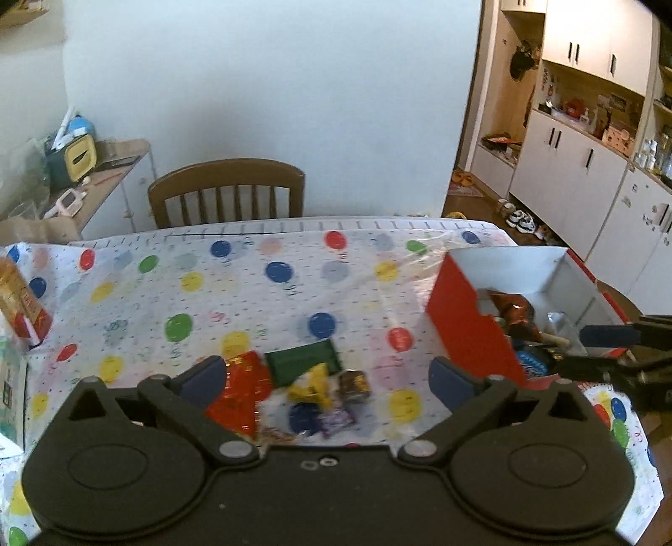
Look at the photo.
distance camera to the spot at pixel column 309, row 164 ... 1.152 m.
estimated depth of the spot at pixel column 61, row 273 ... 0.435 m.
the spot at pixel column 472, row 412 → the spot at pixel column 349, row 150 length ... 1.207 m.
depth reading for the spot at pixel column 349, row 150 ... 1.139 m.
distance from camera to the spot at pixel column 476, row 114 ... 2.390 m.
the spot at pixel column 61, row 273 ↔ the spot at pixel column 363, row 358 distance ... 0.571 m.
